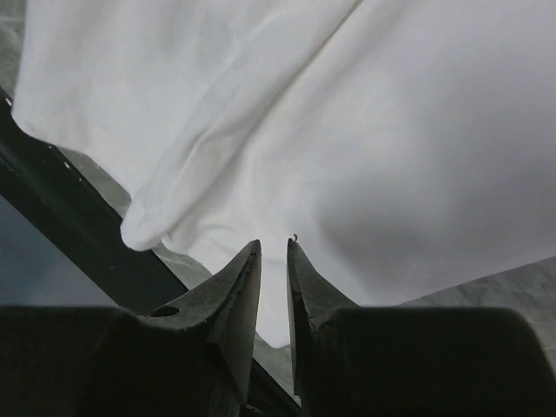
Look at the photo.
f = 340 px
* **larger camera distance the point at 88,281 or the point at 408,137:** the point at 88,281
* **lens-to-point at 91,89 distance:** 19.6 cm
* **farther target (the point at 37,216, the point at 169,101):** the point at 37,216
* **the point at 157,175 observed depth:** 19.9 cm
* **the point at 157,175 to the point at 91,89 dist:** 6.2 cm
